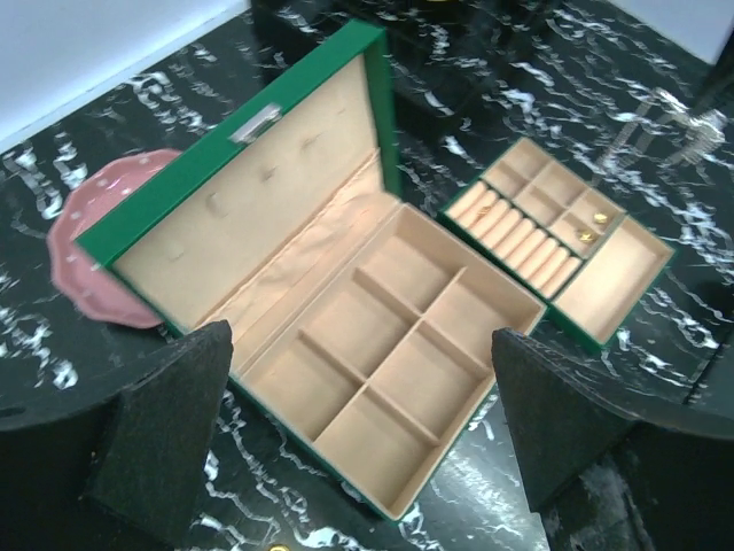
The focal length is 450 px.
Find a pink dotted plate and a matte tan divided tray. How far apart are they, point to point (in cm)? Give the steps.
Pink dotted plate: at (93, 289), depth ≈ 43.2 cm
Matte tan divided tray: at (548, 229), depth ≈ 48.1 cm
Offset across the image ≈ 46.7 cm
Depth offset = 48.1 - 43.2 = 4.9 cm
Distance = sqrt(offset across the image^2 + depth offset^2) = sqrt(46.7^2 + 4.9^2) = 47.0 cm
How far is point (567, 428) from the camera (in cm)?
9.3
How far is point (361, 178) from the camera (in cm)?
39.5
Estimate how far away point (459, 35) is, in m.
0.615
